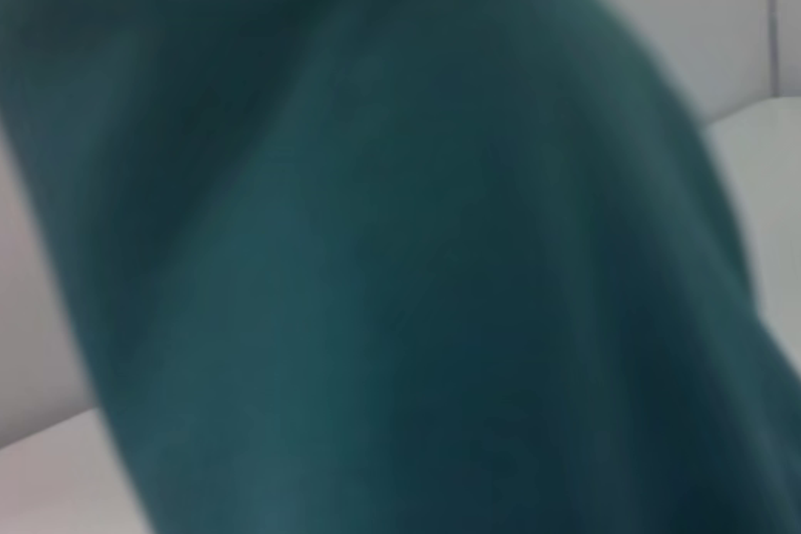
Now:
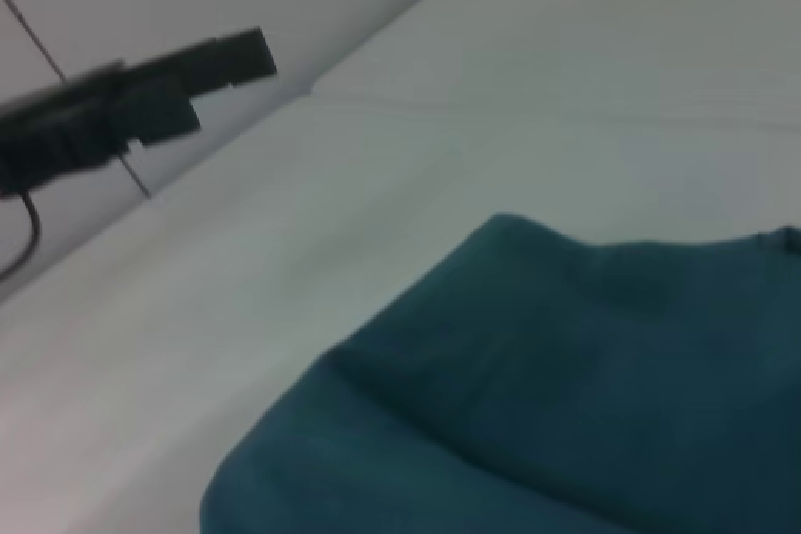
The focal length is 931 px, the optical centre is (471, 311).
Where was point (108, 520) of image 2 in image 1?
out of view
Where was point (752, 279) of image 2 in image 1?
out of view
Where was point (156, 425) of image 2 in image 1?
out of view
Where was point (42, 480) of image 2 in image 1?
out of view
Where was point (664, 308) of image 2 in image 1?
out of view
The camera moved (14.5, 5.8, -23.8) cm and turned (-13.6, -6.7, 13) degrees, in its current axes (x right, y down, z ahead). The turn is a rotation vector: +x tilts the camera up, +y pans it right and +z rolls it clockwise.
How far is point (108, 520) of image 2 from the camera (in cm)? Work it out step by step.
In image 1: out of view, so can't triangulate
Estimated depth ≈ 48.7 cm
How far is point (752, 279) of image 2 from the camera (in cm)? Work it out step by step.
In image 1: out of view, so can't triangulate
Estimated depth ≈ 41.5 cm
